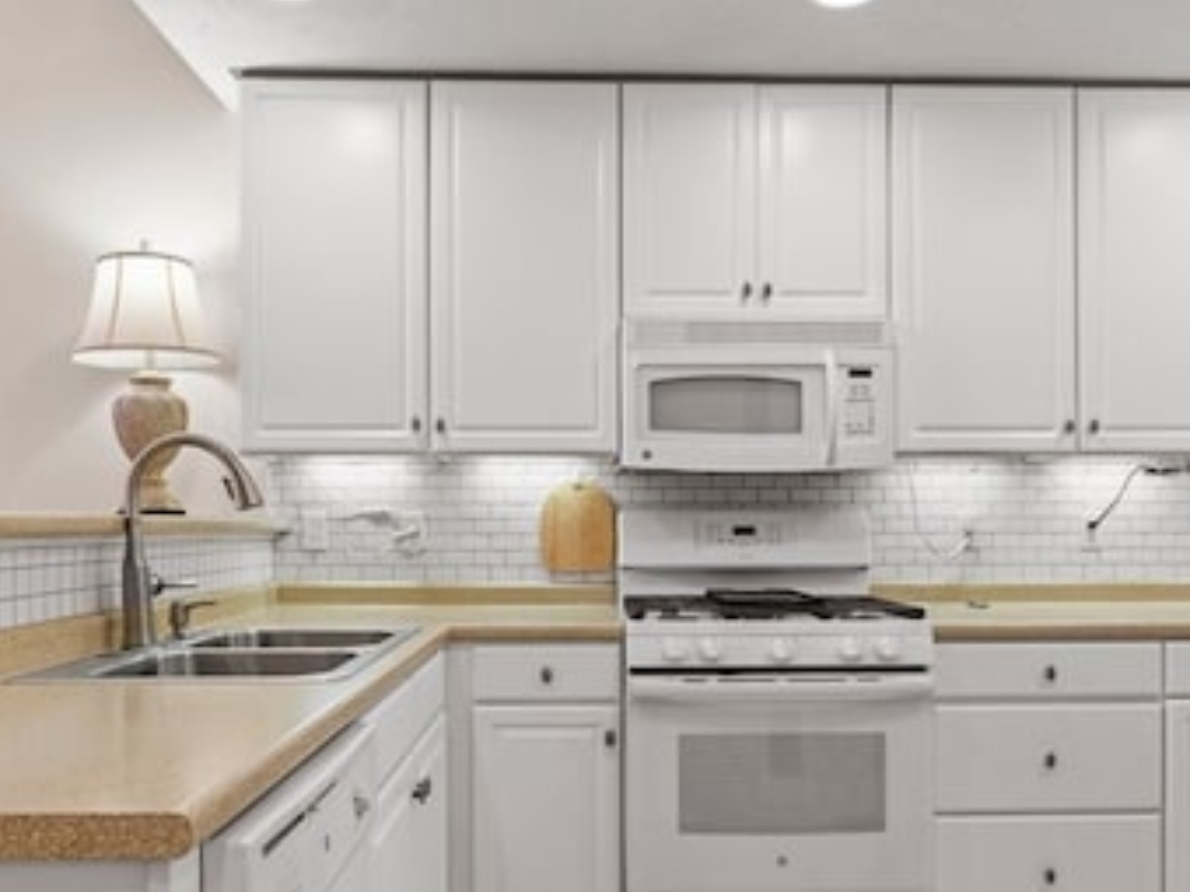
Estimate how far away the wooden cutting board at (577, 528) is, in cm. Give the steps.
Edge pixels: (578, 479), (578, 577)
Actual span ≈ 28.8 cm
Apparent span = 577 − 479 = 98 px
Focal length ≈ 1110 px
Depth = focal length × actual span ÷ apparent span = 1110 × 28.8 ÷ 98 = 326.2 cm
